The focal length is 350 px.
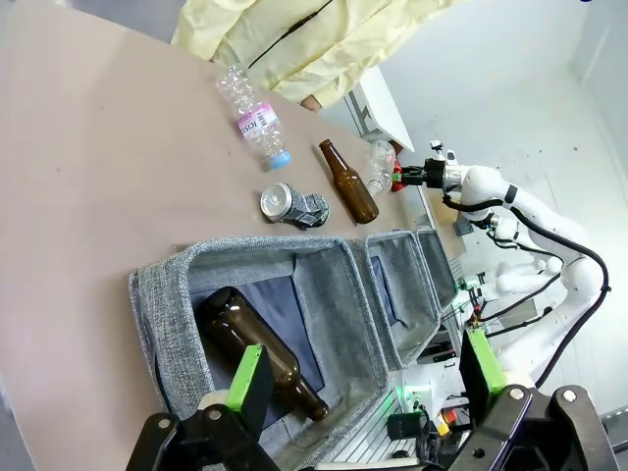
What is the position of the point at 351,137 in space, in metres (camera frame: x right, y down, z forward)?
(0.084, -0.318, 0.934)

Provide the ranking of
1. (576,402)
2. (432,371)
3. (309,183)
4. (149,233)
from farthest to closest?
(432,371)
(309,183)
(149,233)
(576,402)

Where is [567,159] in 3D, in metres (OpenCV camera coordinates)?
(2.468, -0.943, 2.868)

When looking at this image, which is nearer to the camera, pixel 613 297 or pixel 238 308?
pixel 238 308

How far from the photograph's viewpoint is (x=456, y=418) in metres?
1.104

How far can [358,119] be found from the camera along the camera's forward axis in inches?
62.38

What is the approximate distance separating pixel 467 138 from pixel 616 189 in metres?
1.697

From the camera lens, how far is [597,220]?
2701 millimetres

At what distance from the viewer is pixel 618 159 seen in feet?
8.422

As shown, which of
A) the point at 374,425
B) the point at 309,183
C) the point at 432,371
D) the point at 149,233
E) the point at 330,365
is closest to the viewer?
the point at 149,233

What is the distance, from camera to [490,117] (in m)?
3.279

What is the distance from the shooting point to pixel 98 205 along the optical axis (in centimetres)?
27.3

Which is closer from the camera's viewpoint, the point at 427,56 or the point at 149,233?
the point at 149,233

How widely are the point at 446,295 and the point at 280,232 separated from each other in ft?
2.456

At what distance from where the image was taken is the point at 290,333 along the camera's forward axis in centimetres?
44.4

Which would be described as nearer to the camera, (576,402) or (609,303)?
(576,402)

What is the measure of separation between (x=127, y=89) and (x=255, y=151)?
22.3 cm

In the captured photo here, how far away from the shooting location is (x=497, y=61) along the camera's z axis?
105.70 inches

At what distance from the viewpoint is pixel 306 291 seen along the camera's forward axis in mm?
487

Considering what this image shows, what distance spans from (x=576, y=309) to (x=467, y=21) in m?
2.454

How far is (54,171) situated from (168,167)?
13.7 cm

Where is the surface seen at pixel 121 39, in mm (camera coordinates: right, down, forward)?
(-243, -260, 327)

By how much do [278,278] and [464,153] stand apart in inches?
139.77
